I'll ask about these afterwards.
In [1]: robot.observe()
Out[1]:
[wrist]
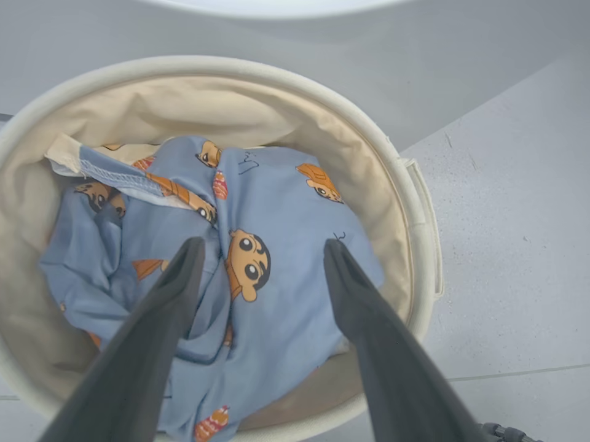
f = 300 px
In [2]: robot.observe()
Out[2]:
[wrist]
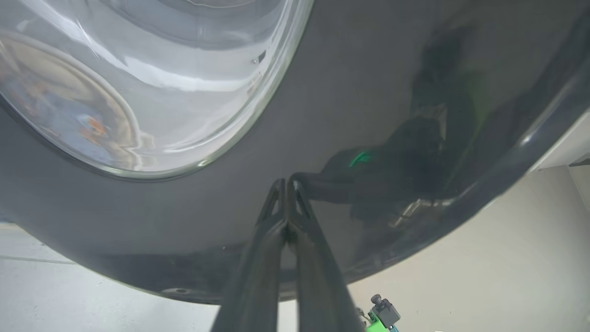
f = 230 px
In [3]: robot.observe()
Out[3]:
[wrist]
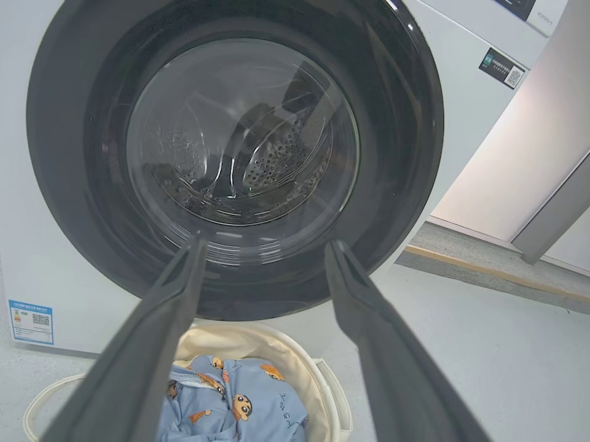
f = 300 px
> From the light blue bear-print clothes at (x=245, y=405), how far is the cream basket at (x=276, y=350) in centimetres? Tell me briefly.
Around 16.7 cm, point to point.
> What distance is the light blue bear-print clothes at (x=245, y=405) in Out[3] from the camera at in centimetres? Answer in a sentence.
Its depth is about 40.0 cm.
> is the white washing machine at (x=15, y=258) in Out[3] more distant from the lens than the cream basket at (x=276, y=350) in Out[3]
No
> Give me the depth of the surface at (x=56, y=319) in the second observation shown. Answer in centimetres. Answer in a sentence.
It's about 40.8 cm away.
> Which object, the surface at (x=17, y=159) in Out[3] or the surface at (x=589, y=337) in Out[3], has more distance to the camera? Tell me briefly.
the surface at (x=589, y=337) in Out[3]
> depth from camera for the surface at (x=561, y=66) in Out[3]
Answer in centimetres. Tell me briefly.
125.5 cm, roughly.
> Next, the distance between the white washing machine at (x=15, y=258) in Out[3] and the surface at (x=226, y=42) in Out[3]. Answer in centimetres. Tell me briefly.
roughly 42.4 cm
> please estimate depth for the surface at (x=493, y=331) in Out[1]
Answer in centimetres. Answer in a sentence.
It's 54.2 cm away.
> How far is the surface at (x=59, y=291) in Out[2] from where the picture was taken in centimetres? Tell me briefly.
Roughly 43.2 cm from the viewpoint.
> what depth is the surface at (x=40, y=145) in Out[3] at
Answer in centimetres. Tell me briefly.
29.3 cm from the camera.
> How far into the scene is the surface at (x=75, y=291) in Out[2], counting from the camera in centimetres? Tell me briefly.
Roughly 45.3 cm.
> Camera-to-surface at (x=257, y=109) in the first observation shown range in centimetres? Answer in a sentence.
The camera is 25.7 cm from the surface at (x=257, y=109) in the first observation shown.
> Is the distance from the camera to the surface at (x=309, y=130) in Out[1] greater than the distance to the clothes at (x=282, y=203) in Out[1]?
Yes
